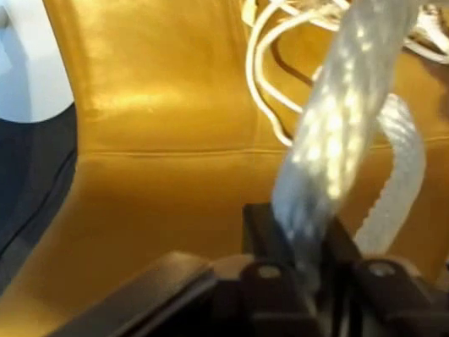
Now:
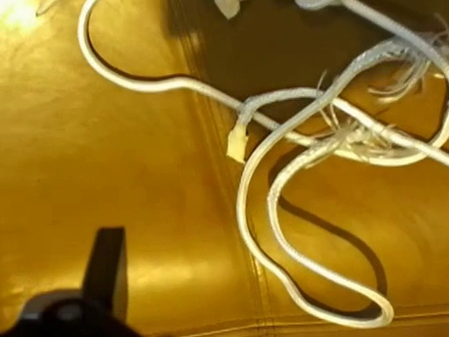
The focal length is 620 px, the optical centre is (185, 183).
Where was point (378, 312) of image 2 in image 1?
hidden
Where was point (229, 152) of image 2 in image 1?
[243, 17]
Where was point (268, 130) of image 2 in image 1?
[269, 1]
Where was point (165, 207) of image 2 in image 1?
[198, 56]
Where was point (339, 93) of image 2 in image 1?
out of view
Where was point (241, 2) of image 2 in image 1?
out of view
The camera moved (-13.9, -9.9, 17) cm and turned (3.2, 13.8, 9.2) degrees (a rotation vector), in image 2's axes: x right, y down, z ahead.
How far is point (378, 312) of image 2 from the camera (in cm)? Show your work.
Same point in image 1: hidden, so can't triangulate
Estimated depth ≈ 42.5 cm
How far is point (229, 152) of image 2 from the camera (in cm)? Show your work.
Same point in image 1: (243, 17)
Lens distortion: small
With the camera's turn undone = (243, 17) rotated by (-3.2, -13.8, -9.2) degrees = (69, 57)
Parallax in x = 69 − 229 = -160 px
Pixels from centre = 69 − 185 = -116 px
Depth = (focal length × move right − pixels from centre × move ahead) / parallax = (620 × (-13.9) − (-116) × 17) / (-160) = (-8618 − (-1972)) / (-160) = -6646 / (-160) = 41.5 cm
